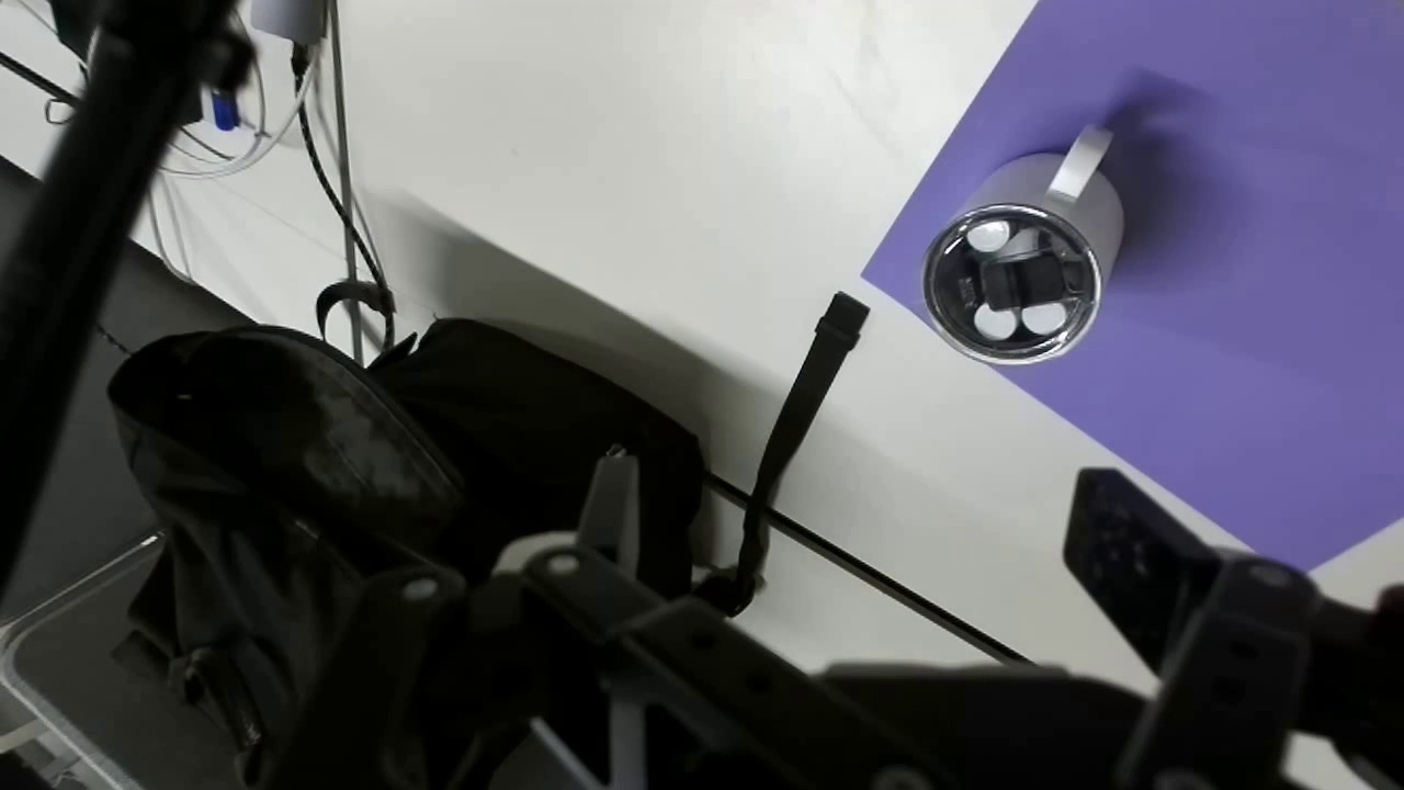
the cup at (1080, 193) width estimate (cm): 7.6
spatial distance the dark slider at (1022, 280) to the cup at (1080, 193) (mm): 47
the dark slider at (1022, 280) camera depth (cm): 39.5
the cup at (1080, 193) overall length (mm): 115
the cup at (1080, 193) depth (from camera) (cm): 37.7
